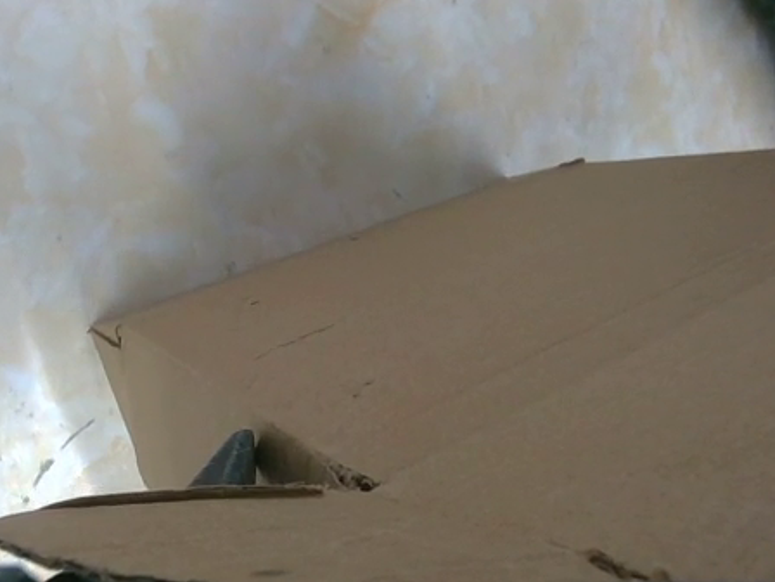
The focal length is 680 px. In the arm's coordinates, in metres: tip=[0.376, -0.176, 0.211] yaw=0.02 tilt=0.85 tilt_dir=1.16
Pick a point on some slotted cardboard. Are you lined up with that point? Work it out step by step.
Slotted cardboard: pixel (561, 380)
Spot straight below the gripper: (310, 451)
Gap right in the image ≈ 0.045 m
Gap up in the image ≈ 0.016 m
Image right, in the arm's axes = (cos(yaw), sin(yaw)) = (cos(0.02), sin(0.02)) = (1.000, 0.020)
Image up, in the arm's axes = (-sin(yaw), cos(yaw)) = (-0.020, 1.000)
Move = gap right × image right + gap up × image up = 0.045 × (1.000, 0.020) + 0.016 × (-0.020, 1.000) = (0.045, 0.017) m
Goal = tip + move = (0.376, -0.176) + (0.045, 0.017) = (0.421, -0.159) m
Length of the move = √(0.045² + 0.017²) = 0.048 m
Lined up (within 0.02 m)? 0.048 ≥ 0.02, so no
